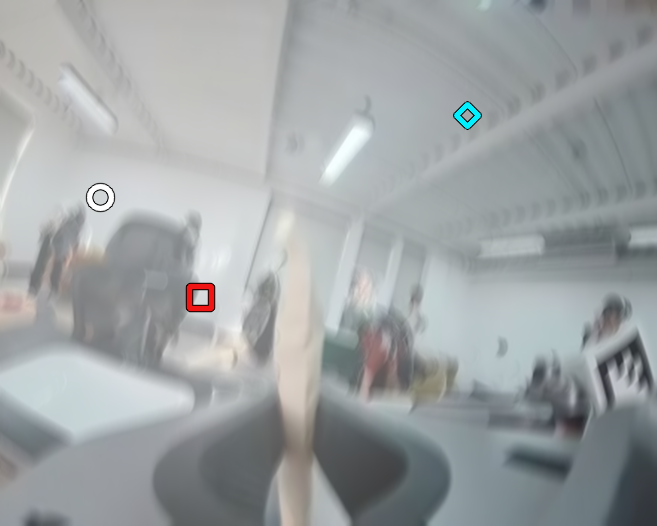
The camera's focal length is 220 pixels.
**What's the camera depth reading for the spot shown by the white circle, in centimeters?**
Around 263 cm.

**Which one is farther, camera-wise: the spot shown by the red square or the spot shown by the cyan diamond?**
The spot shown by the red square is further.

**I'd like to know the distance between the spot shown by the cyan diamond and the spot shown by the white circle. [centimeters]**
Around 515 cm.

